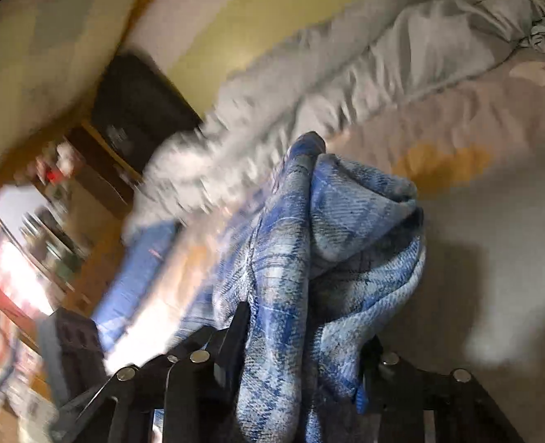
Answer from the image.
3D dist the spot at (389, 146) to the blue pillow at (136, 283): 825 mm.
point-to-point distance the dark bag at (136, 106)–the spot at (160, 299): 887 mm.
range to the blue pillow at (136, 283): 754 mm.
